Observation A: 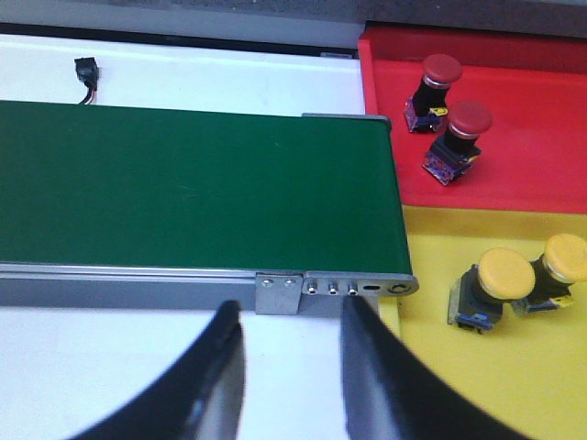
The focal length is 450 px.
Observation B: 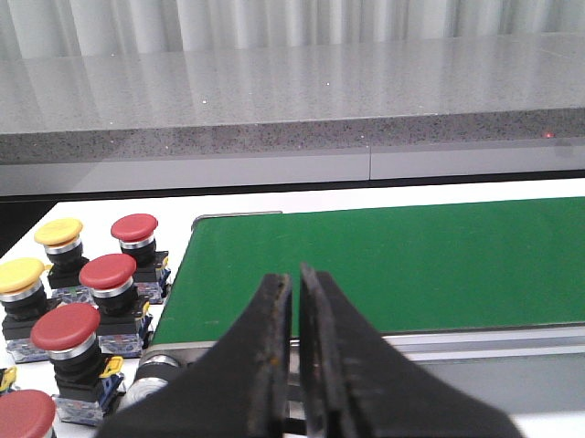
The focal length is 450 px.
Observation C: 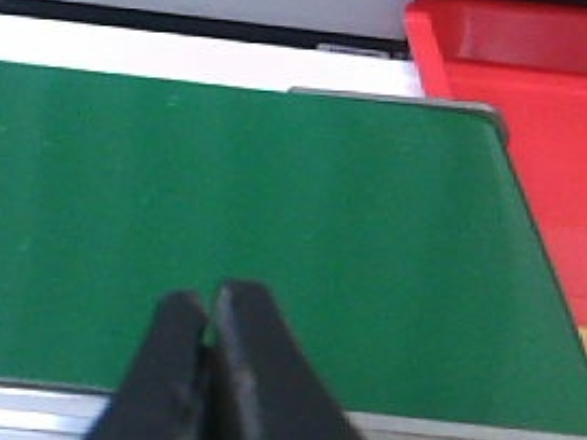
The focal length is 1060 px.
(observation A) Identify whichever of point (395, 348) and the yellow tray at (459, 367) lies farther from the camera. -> The yellow tray at (459, 367).
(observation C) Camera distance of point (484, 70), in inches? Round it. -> 22 in.
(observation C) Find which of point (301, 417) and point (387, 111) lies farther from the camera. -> Point (387, 111).
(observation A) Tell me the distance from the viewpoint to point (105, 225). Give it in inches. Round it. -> 13 in.
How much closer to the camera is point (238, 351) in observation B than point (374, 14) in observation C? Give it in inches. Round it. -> 19 in.
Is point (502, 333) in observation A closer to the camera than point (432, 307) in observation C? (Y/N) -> N.
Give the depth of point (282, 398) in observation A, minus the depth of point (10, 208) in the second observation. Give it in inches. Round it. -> -11 in.
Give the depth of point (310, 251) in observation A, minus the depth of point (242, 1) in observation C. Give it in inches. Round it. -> -9 in.
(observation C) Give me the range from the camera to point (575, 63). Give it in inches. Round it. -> 22 in.
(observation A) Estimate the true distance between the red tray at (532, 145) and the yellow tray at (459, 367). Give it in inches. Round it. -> 11 in.
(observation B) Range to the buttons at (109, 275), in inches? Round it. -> 12 in.
